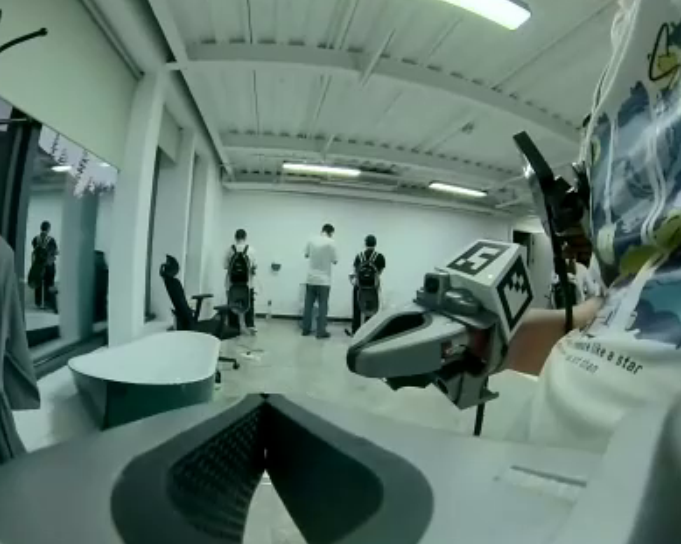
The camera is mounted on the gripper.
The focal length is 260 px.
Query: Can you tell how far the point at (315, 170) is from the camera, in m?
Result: About 3.843 m.
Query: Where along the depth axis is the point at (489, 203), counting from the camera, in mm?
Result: About 5360 mm.
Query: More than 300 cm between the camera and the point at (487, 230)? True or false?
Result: True.
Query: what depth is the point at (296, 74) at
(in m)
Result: About 2.117 m.
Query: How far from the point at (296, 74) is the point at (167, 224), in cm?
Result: About 199.4 cm.
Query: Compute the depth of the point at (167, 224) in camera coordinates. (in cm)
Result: About 231.3 cm.
